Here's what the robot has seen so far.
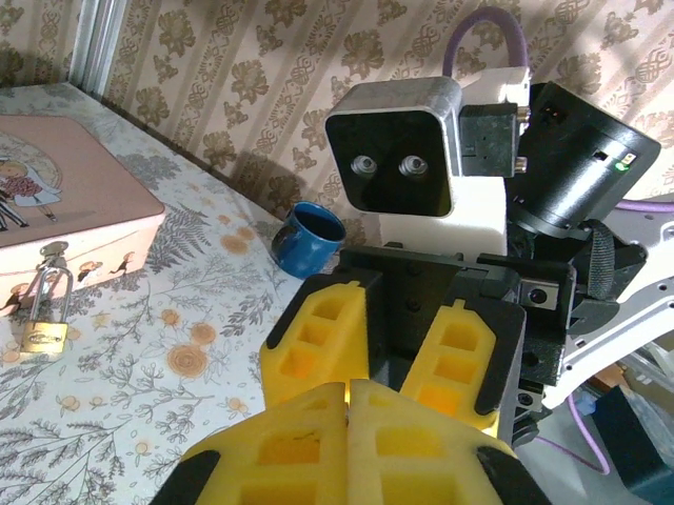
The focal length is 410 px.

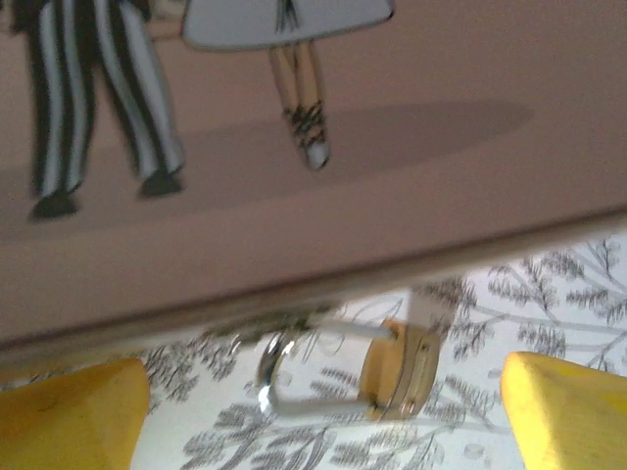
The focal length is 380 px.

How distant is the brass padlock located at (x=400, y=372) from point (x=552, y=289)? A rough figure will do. 8 cm
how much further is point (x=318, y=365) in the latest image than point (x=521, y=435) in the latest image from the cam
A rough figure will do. 5 cm
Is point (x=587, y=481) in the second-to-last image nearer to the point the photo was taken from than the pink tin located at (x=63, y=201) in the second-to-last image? No
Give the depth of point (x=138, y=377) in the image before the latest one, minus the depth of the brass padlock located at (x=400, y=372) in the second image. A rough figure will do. 26 cm
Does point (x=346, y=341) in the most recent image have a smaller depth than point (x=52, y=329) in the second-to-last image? Yes
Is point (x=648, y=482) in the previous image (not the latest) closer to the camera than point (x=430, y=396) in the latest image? No
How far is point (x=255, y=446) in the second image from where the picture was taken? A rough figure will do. 13 cm
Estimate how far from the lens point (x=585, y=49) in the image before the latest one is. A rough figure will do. 56 cm
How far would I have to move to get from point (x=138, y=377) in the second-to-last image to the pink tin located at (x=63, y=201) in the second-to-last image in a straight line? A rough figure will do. 17 cm
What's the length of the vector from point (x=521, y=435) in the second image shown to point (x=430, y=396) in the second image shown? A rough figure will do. 5 cm
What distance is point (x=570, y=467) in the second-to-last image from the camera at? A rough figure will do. 62 cm
